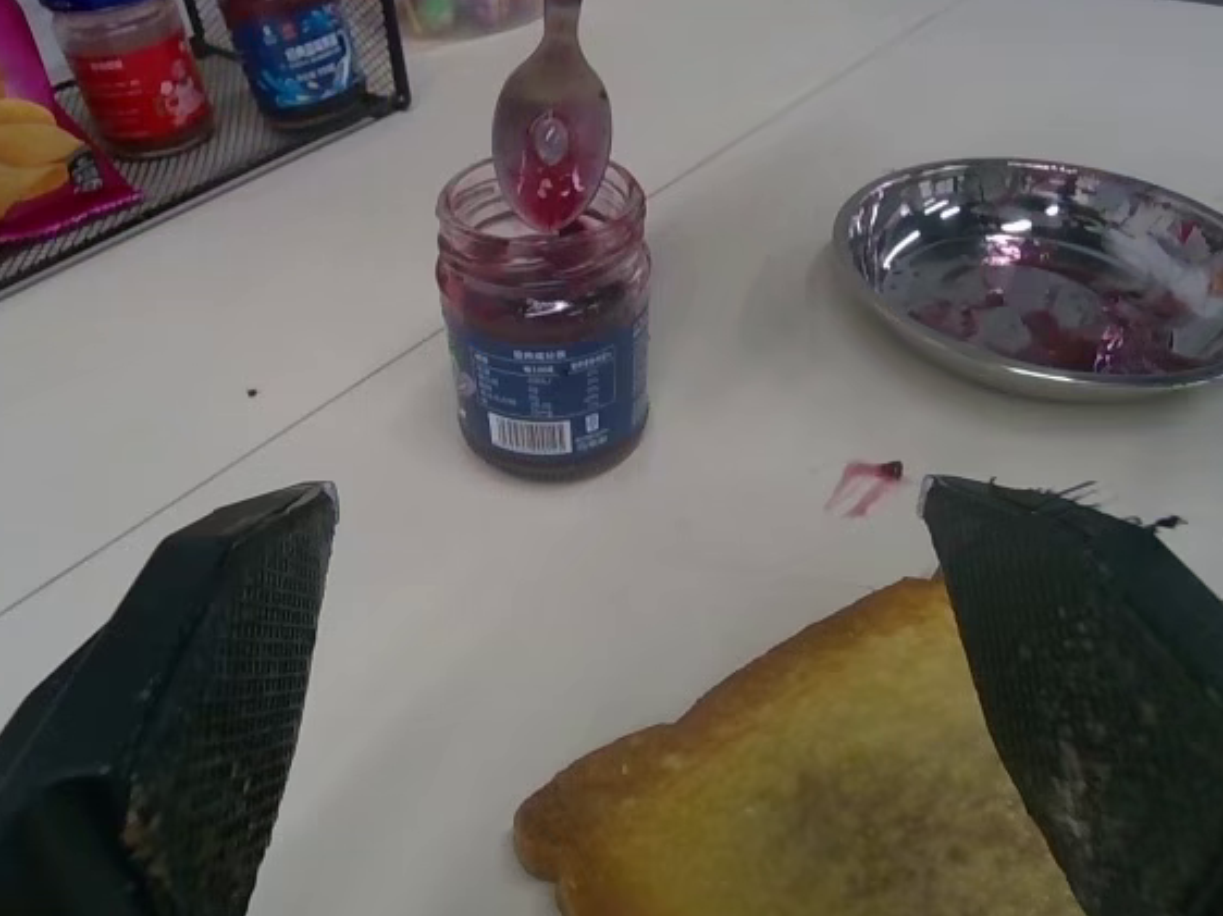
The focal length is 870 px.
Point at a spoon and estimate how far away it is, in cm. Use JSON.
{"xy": [553, 103], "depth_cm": 17.9}
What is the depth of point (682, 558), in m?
0.23
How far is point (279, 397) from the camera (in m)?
0.29
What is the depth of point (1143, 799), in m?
0.06
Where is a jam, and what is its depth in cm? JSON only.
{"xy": [545, 310], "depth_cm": 21.0}
